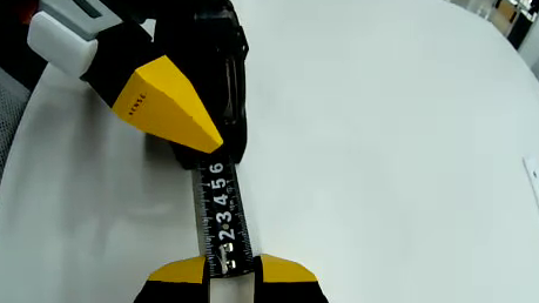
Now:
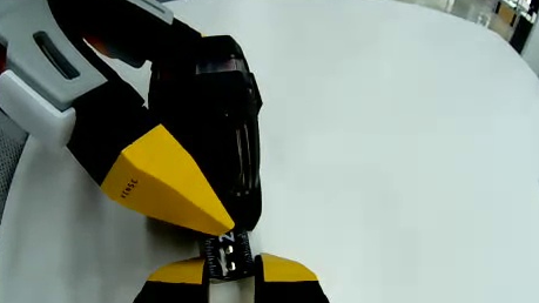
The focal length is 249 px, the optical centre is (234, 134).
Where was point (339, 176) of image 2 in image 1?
[324, 128]
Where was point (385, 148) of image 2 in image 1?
[369, 107]
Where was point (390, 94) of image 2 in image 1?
[375, 62]
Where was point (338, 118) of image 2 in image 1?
[325, 78]
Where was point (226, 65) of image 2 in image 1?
[218, 14]
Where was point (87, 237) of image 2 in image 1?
[87, 183]
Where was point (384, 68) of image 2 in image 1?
[371, 39]
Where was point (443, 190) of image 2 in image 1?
[425, 151]
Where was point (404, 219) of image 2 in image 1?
[386, 171]
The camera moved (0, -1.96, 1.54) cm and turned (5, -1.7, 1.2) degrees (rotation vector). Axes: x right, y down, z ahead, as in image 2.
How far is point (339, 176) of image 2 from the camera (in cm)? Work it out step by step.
In image 1: (324, 128)
Lens distortion: too large to triangulate
Estimated depth ≈ 15.7 cm
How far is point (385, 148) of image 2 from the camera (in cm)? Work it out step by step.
In image 1: (369, 107)
Lens distortion: too large to triangulate
Estimated depth ≈ 16.9 cm
